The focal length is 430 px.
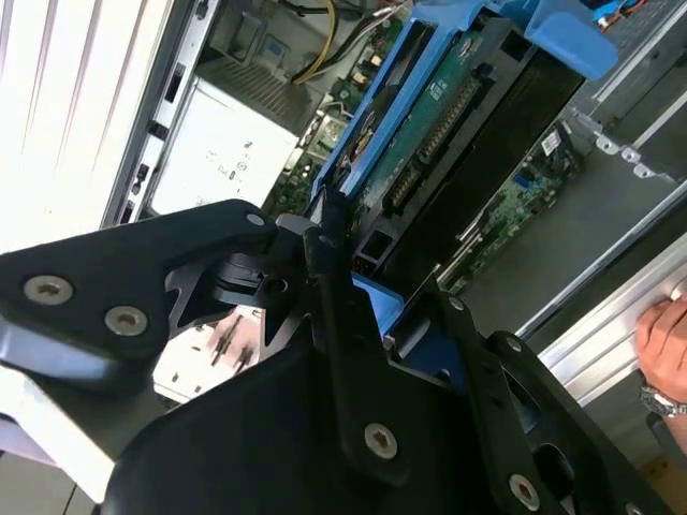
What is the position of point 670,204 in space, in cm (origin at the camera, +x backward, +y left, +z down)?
(-28.7, -22.4, -3.4)

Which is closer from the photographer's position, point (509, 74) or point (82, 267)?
point (82, 267)

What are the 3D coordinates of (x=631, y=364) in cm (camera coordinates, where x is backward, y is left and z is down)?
(-58.0, -40.0, 15.2)

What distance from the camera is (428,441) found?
0.252 feet

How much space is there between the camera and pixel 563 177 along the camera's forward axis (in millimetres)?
431

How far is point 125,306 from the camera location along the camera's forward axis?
0.072 m

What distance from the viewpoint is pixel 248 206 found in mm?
118

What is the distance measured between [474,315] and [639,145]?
0.763ft

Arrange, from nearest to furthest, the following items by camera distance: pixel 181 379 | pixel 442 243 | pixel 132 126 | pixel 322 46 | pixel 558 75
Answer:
pixel 558 75 < pixel 442 243 < pixel 132 126 < pixel 322 46 < pixel 181 379

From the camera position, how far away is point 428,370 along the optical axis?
111mm

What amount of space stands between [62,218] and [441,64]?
556mm

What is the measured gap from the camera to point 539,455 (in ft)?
0.322

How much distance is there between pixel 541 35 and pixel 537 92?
1.4 centimetres

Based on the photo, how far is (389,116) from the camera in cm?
14.7

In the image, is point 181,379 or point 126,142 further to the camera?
point 181,379

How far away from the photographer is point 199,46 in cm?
26.1

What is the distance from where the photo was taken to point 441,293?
130 mm

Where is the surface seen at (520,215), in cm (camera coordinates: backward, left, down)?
(-45.9, -19.3, -4.2)

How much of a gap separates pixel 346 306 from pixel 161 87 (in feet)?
0.808

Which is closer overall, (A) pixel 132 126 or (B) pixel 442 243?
(B) pixel 442 243

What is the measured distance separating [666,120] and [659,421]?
617 millimetres

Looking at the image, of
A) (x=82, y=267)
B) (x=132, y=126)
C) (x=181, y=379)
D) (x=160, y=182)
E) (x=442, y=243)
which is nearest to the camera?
(x=82, y=267)

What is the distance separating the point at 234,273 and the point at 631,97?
1.485ft
